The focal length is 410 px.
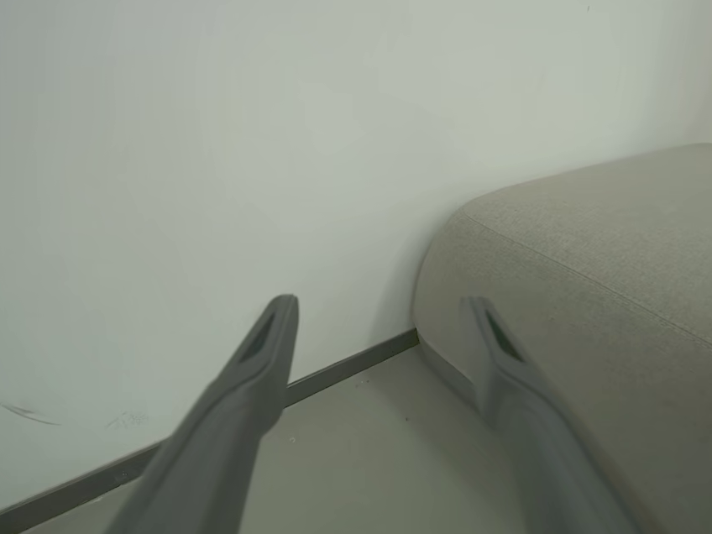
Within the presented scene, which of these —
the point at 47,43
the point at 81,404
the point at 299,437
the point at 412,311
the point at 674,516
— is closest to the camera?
the point at 47,43

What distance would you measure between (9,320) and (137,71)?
26.2 cm

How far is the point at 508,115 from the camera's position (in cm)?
62.5

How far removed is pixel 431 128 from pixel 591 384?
0.38 metres

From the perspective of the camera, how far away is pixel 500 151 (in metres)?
0.66

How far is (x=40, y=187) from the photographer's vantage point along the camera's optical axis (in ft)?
1.19

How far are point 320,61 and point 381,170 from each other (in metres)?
0.16

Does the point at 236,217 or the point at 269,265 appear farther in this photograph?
the point at 269,265

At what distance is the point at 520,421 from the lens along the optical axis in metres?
0.07

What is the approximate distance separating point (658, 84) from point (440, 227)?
2.124 feet

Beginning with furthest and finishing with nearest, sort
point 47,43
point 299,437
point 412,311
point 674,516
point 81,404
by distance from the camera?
point 412,311 → point 299,437 → point 81,404 → point 674,516 → point 47,43

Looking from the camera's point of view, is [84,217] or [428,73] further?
[428,73]

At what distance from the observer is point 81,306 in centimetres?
43.1

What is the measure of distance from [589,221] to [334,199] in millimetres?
323

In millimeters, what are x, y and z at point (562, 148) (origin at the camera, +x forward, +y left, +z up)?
(750, -398, 229)

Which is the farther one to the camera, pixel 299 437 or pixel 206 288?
pixel 299 437

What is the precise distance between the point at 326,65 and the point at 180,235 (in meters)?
0.24

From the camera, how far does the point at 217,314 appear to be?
525mm

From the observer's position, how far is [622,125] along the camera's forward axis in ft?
2.74

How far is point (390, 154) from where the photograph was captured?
21.36 inches

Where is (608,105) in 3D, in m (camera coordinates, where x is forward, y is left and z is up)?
(0.765, -0.505, 0.324)

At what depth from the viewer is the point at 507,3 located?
0.52 meters

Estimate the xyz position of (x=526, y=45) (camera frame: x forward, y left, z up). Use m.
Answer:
(0.571, -0.252, 0.328)
